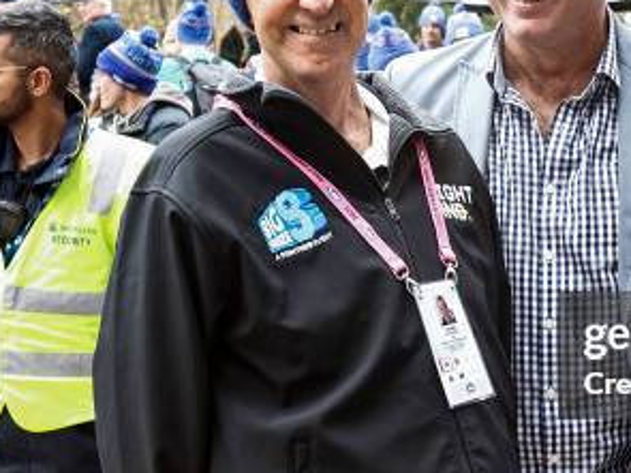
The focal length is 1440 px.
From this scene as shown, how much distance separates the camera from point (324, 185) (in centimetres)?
224

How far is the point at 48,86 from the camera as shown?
14.2 ft

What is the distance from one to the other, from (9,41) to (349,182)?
2292mm

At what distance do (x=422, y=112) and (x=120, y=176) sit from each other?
1931 mm

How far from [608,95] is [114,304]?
120cm

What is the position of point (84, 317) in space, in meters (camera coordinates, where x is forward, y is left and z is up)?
(4.22, 0.66, -0.23)

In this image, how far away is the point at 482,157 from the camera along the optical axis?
2913 mm

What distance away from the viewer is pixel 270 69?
236cm

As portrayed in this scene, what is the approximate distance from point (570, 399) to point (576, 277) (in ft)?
0.80

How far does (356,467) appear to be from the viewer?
7.00ft

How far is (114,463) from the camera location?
2.22m

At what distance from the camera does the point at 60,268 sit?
4202 millimetres

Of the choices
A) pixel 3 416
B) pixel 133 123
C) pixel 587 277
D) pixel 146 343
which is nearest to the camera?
pixel 146 343

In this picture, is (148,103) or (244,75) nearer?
(244,75)

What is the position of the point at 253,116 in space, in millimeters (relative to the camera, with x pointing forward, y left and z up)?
(2268, 97, 188)

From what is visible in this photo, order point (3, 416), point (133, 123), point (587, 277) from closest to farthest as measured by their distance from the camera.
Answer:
point (587, 277), point (3, 416), point (133, 123)

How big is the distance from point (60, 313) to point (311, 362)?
86.1 inches

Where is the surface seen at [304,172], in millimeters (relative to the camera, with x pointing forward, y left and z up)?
(2243, 16, 100)

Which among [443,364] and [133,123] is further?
[133,123]

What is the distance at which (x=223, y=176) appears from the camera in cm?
220

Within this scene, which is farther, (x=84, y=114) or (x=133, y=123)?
(x=133, y=123)

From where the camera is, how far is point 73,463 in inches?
163

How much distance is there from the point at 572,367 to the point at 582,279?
0.18 metres
